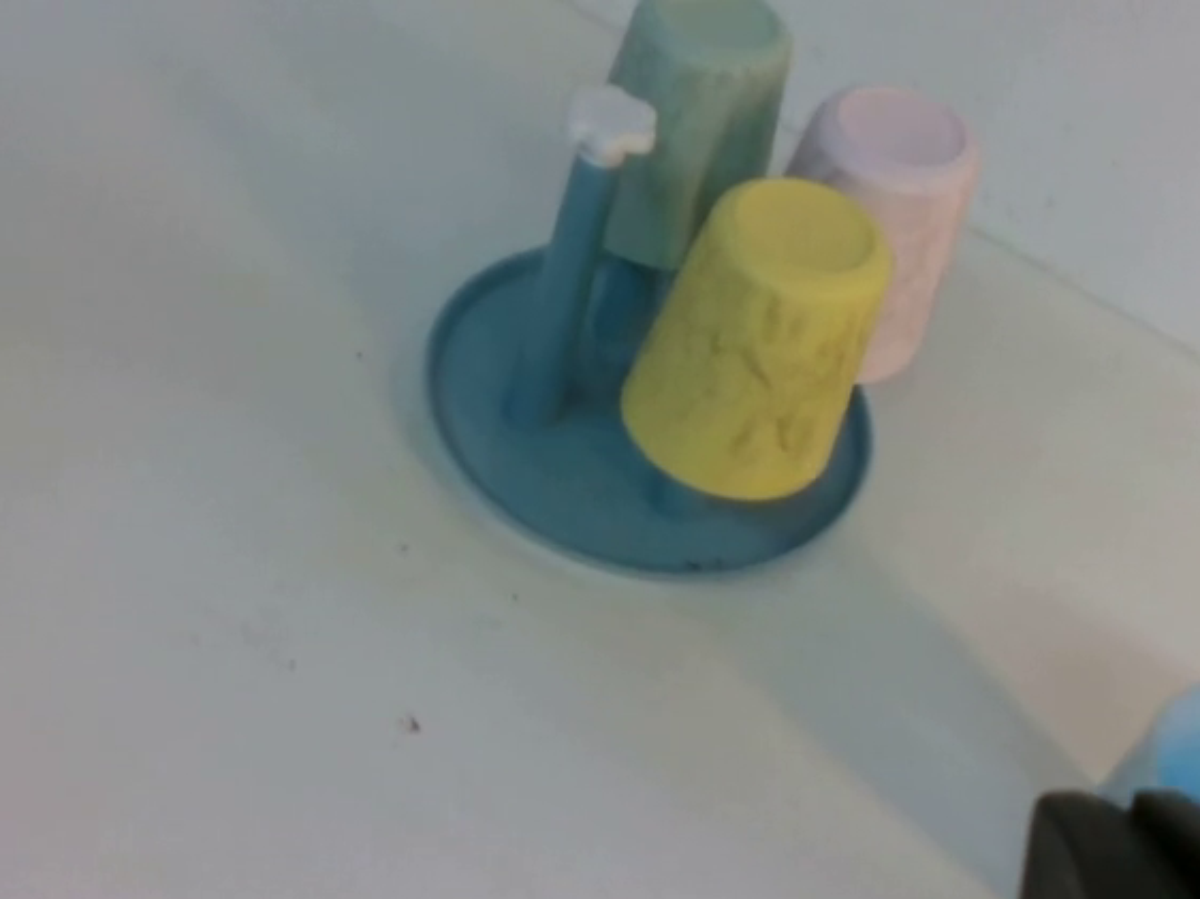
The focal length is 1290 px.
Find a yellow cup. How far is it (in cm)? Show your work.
Position in the image: (735, 393)
Endpoints: (698, 487), (830, 188)
Span in the image = √((830 - 698)² + (487 - 188)²) = 327 px
Actual span ≈ 10.3 cm
Distance = focal length × actual span / span in the image = 1290 × 10.3 / 327 = 40.6 cm
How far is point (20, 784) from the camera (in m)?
0.393
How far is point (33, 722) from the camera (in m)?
0.405
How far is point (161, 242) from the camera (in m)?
0.544
